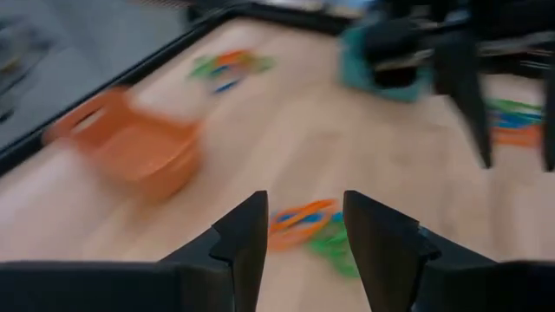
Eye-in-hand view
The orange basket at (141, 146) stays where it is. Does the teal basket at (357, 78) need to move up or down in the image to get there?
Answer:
Down
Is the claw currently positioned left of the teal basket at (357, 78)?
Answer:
Yes
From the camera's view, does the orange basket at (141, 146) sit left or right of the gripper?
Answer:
Left
